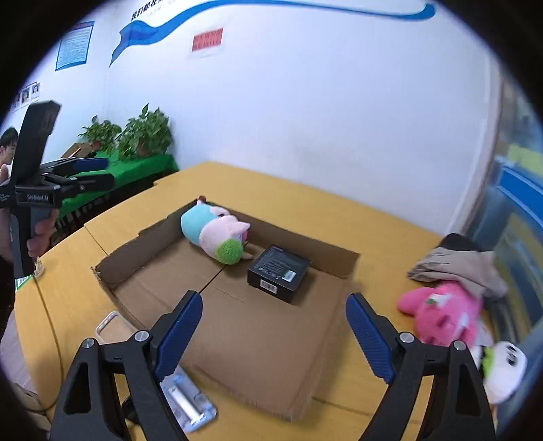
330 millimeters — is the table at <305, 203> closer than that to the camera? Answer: No
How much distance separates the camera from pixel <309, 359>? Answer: It's about 317 millimeters away.
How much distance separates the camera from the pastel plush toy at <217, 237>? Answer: Estimated at 426 millimeters.
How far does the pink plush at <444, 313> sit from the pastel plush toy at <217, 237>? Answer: The distance is about 496 millimeters.
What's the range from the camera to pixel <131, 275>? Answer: About 389 millimeters from the camera.
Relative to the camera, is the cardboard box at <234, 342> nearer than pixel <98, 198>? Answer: Yes
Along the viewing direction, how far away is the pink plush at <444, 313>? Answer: Depth: 281 millimeters.
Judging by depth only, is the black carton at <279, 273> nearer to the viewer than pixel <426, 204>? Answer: Yes
